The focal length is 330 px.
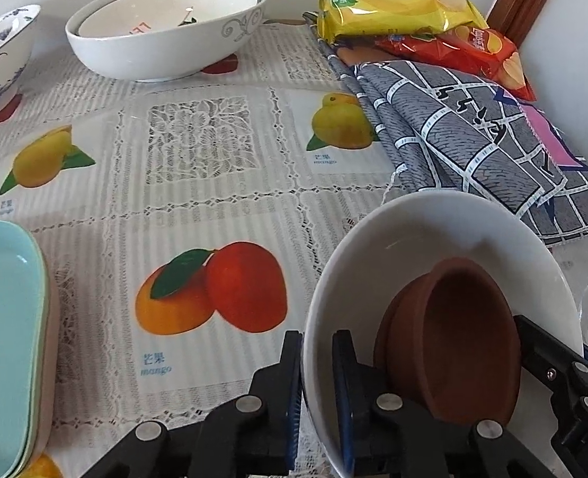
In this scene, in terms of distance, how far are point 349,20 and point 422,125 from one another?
174mm

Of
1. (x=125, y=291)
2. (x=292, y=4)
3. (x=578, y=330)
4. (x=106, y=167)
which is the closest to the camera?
(x=578, y=330)

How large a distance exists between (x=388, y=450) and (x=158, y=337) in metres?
0.13

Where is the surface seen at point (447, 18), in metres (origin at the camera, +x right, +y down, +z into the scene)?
(0.155, -0.236, 0.256)

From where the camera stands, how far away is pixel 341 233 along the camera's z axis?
7.88 inches

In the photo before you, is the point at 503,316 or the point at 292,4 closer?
the point at 503,316

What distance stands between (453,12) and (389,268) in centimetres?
31.1

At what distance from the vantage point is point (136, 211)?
0.19m

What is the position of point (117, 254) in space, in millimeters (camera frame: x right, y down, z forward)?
(-104, 7, 172)

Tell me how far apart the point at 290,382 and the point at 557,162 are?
0.34 meters

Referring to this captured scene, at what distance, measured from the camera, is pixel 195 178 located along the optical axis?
206 millimetres

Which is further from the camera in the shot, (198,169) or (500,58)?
(500,58)

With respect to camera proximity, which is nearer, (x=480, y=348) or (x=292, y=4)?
(x=480, y=348)

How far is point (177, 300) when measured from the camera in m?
0.17

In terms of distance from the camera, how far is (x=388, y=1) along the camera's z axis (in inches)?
10.60

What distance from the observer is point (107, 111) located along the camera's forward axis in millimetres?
226

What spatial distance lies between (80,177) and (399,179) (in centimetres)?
23.5

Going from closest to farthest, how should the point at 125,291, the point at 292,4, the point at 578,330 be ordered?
the point at 578,330 < the point at 125,291 < the point at 292,4

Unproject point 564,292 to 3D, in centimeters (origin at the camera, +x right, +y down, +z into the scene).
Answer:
(11.7, 2.1, 10.4)

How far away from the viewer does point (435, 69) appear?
254 millimetres

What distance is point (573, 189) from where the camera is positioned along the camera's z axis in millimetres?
236

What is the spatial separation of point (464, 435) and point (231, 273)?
14.1 cm

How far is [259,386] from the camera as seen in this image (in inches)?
3.31
